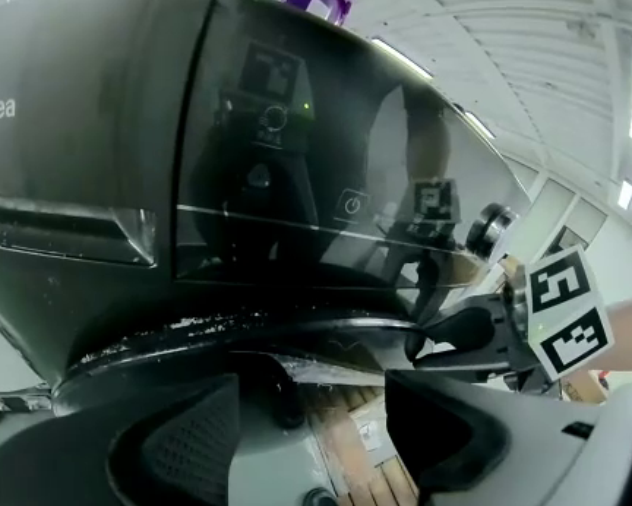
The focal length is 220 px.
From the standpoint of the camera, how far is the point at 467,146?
12.8cm

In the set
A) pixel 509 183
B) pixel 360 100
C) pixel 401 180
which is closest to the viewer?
pixel 360 100

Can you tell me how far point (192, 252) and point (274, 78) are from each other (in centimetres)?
9.0

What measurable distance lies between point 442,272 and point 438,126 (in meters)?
0.15

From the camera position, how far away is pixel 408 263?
176 millimetres

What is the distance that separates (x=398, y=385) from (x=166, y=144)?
130 millimetres

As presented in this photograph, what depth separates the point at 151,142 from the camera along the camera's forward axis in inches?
2.83

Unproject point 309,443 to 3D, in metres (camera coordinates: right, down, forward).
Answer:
(-0.020, 0.645, 0.595)

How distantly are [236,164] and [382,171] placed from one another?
76 millimetres

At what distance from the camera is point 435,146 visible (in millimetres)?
119

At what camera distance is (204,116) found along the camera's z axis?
75 mm

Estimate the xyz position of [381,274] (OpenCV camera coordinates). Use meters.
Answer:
(0.052, 0.017, 0.170)

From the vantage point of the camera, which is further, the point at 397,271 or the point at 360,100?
the point at 397,271

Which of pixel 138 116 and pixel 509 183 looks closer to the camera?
pixel 138 116

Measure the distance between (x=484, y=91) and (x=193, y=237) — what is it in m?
4.50

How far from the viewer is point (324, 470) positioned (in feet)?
1.73

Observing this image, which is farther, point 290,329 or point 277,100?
point 290,329

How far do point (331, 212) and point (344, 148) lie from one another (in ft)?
0.12

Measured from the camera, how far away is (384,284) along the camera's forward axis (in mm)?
180

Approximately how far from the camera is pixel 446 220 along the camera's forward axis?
0.531 ft

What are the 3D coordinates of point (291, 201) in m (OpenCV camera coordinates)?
(-0.012, -0.026, 0.109)

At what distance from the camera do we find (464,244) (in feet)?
0.64

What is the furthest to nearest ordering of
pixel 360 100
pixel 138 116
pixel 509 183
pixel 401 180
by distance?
1. pixel 509 183
2. pixel 401 180
3. pixel 360 100
4. pixel 138 116
